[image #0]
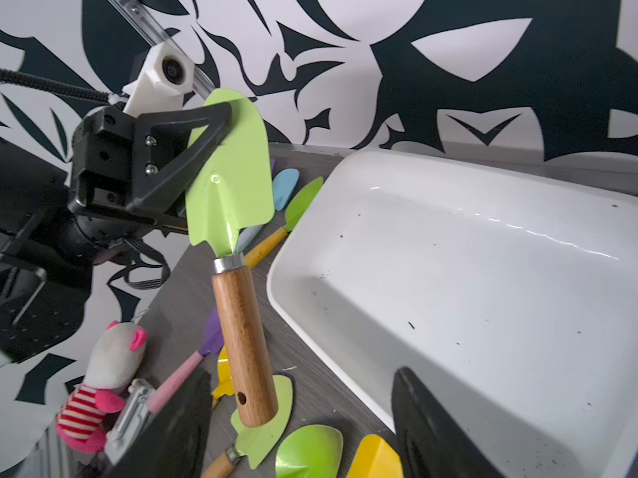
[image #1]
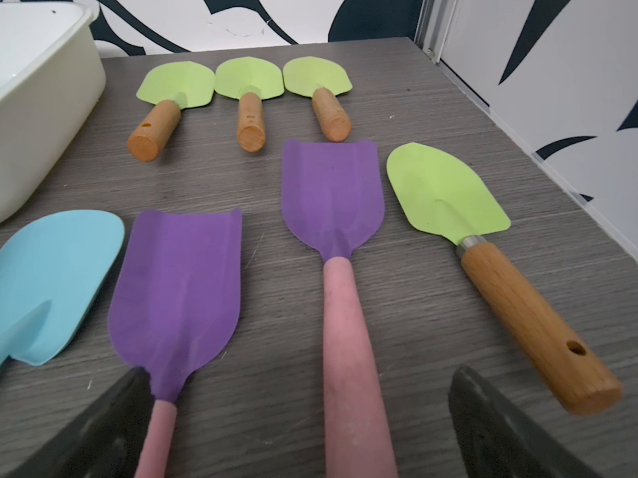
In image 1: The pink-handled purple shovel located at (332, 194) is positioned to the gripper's right.
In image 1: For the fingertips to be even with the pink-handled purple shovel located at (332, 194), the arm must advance 0.138 meters.
